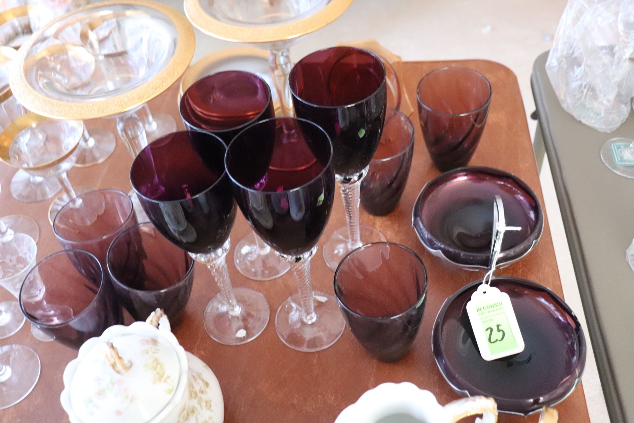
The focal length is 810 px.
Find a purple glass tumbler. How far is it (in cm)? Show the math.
Position in the image: (383, 297)
Edges: (376, 242), (390, 361)
Size in pixels = sqrt((390 - 376)^2 + (361 - 242)^2) = 120 px
True size ≈ 10.8 cm
Depth = focal length * true size / size in pixels = 810 * 10.8 / 120 = 72.9 cm
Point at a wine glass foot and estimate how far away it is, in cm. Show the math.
Position in the image: (313, 330)
Edges: (275, 327), (343, 319)
Size in pixels = sqrt((343 - 275)^2 + (327 - 319)^2) = 68 px
True size ≈ 6.6 cm
Depth = focal length * true size / size in pixels = 810 * 6.6 / 68 = 78.6 cm
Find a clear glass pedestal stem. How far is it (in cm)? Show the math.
Position in the image: (232, 304)
Edges: (212, 251), (246, 342)
Size in pixels = sqrt((246 - 212)^2 + (342 - 251)^2) = 97 px
True size ≈ 9.4 cm
Depth = focal length * true size / size in pixels = 810 * 9.4 / 97 = 78.5 cm
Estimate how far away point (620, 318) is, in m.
0.766
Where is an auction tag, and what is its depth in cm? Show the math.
Position in the image: (494, 323)
Edges: (481, 284), (505, 356)
Size in pixels = sqrt((505 - 481)^2 + (356 - 284)^2) = 76 px
True size ≈ 6.7 cm
Depth = focal length * true size / size in pixels = 810 * 6.7 / 76 = 71.4 cm
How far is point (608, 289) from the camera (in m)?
0.786
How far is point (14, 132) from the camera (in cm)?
91.1
